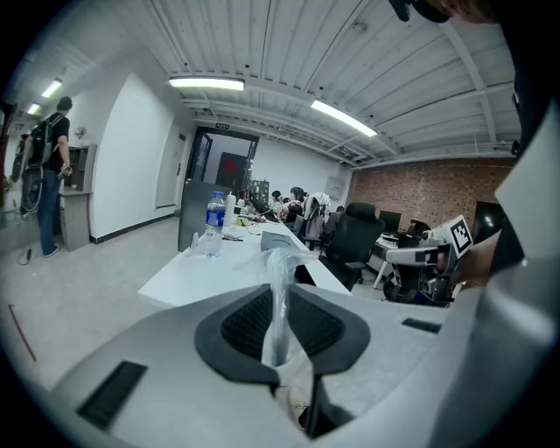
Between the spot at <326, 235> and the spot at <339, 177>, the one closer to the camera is the spot at <326, 235>.
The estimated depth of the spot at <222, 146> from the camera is 11.8ft.
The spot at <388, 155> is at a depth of 8.8ft.
